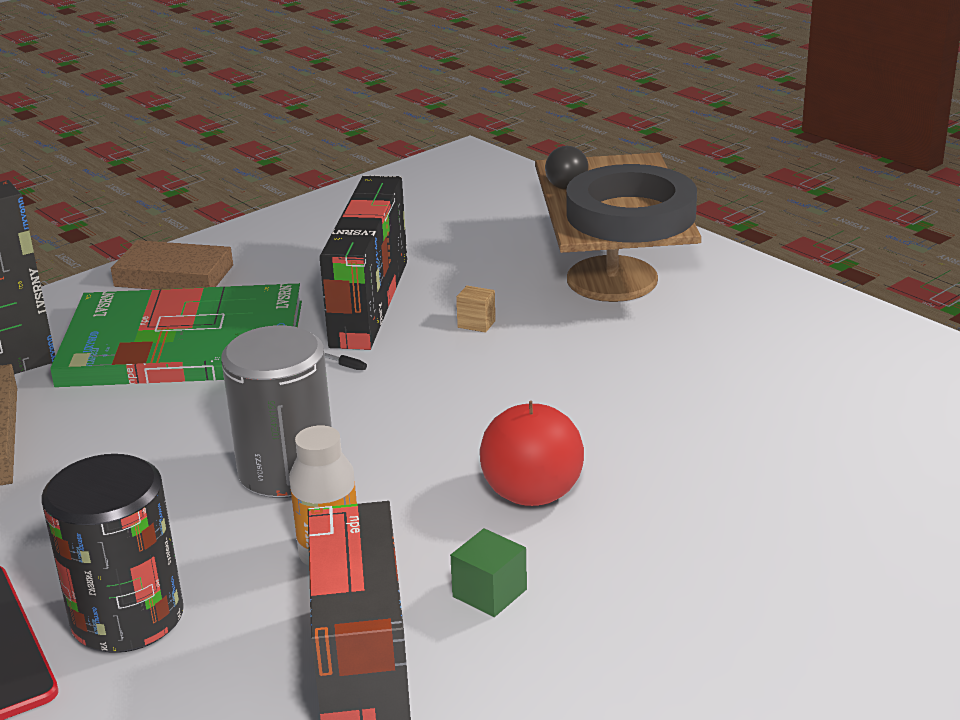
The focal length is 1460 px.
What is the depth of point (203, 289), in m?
1.33
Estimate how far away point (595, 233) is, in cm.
124.2
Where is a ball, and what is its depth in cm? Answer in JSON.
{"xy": [565, 165], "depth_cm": 130.7}
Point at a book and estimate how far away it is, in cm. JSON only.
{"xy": [165, 332], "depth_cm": 126.7}
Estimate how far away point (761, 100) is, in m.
4.37
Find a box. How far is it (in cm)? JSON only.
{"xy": [364, 262], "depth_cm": 122.5}
